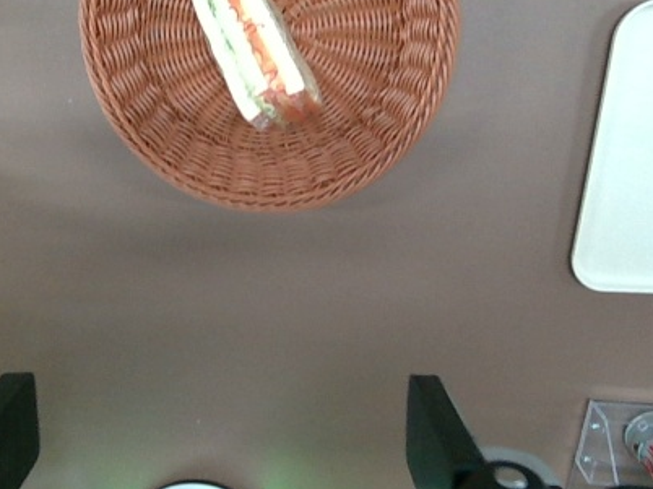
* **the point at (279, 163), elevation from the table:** 2.3 cm.
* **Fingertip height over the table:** 41.7 cm.
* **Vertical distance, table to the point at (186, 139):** 2.5 cm.
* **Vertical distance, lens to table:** 55.6 cm.
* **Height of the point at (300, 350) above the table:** 0.0 cm.
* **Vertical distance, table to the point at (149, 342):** 0.0 cm.
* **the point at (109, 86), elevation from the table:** 5.5 cm.
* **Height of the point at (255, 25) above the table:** 9.1 cm.
